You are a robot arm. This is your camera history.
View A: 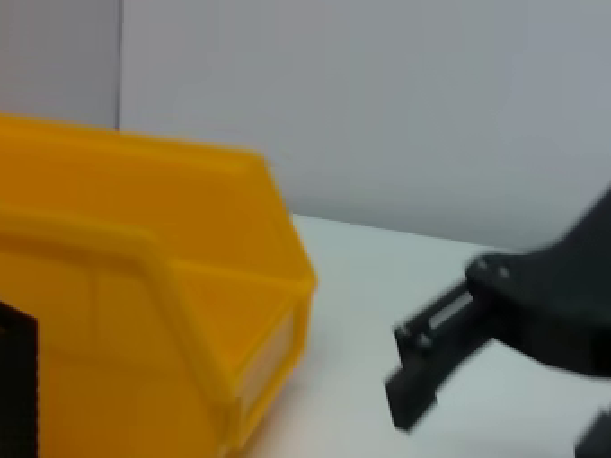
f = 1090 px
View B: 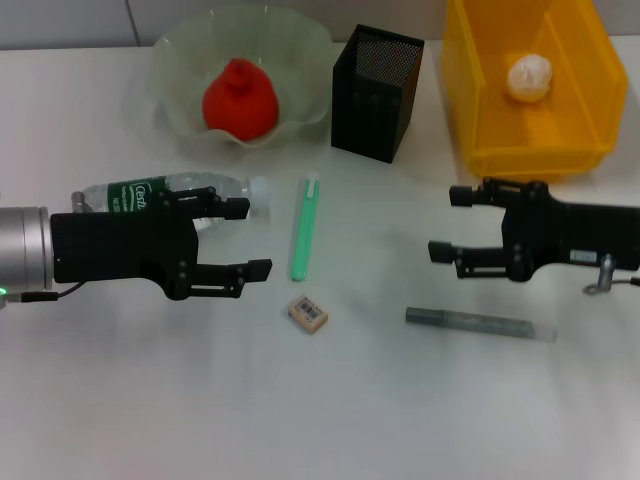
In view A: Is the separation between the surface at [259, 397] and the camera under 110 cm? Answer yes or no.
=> yes
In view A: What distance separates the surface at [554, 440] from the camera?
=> 52.9 cm
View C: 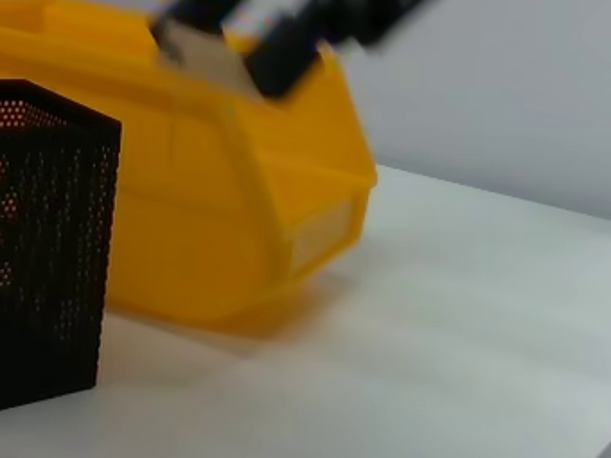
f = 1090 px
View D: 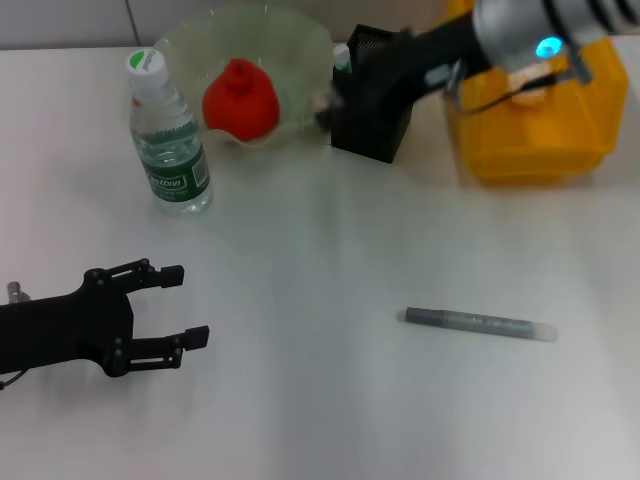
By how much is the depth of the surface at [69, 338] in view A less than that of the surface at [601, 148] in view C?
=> 43.2 cm
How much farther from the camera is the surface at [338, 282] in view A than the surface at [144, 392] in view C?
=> 26.8 cm
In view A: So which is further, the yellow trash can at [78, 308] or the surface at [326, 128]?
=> the surface at [326, 128]
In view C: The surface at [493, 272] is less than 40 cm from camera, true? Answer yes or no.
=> no
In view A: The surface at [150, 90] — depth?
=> 86.1 cm
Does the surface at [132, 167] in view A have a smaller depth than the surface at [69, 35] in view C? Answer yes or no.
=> yes
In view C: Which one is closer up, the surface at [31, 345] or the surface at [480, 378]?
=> the surface at [31, 345]
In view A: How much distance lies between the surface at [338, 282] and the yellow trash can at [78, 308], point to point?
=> 30.3 cm
